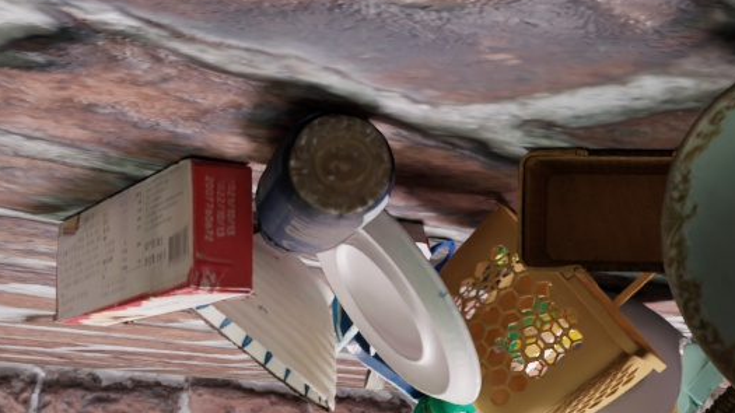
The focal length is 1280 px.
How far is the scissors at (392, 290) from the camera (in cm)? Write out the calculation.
Edge pixels: (342, 245), (423, 358)
Real size across the view ≈ 10.5 cm
Apparent size = √((423 - 342)² + (358 - 245)²) = 139 px
Distance from the camera = focal length × real size / apparent size = 1280 × 10.5 / 139 = 96.7 cm
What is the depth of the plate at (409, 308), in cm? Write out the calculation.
Edge pixels: (353, 234), (470, 404)
Real size across the view ≈ 12.1 cm
Apparent size = √((470 - 353)² + (404 - 234)²) = 206 px
Distance from the camera = focal length × real size / apparent size = 1280 × 12.1 / 206 = 75.2 cm
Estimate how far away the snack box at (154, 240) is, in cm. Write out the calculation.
Edge pixels: (57, 242), (253, 240)
Real size across the view ≈ 12.3 cm
Apparent size = √((253 - 57)² + (242 - 240)²) = 196 px
Distance from the camera = focal length × real size / apparent size = 1280 × 12.3 / 196 = 80.3 cm
